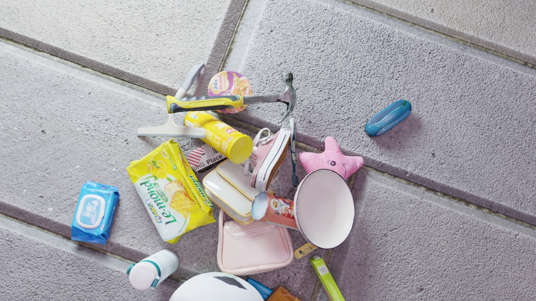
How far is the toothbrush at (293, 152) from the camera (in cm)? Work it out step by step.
Opposite edges: (291, 117), (295, 187)
Real span across the line of sight ≈ 19.0 cm
Apparent span = √((295 − 291)² + (187 − 117)²) = 70 px
Focal length ≈ 380 px
Depth = focal length × real span ÷ apparent span = 380 × 19.0 ÷ 70 = 103.1 cm
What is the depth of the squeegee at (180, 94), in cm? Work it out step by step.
Opposite edges: (201, 62), (201, 138)
Real span across the line of sight ≈ 20.1 cm
Apparent span = 138 − 62 = 76 px
Depth = focal length × real span ÷ apparent span = 380 × 20.1 ÷ 76 = 100.5 cm
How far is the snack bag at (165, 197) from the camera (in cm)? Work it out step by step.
Opposite edges: (149, 152), (191, 230)
Real span across the line of sight ≈ 22.5 cm
Apparent span = √((191 − 149)² + (230 − 152)²) = 89 px
Depth = focal length × real span ÷ apparent span = 380 × 22.5 ÷ 89 = 96.1 cm
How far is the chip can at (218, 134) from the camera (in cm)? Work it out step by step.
Opposite edges: (187, 112), (249, 156)
Real span across the line of sight ≈ 19.1 cm
Apparent span = √((249 − 187)² + (156 − 112)²) = 76 px
Depth = focal length × real span ÷ apparent span = 380 × 19.1 ÷ 76 = 95.5 cm
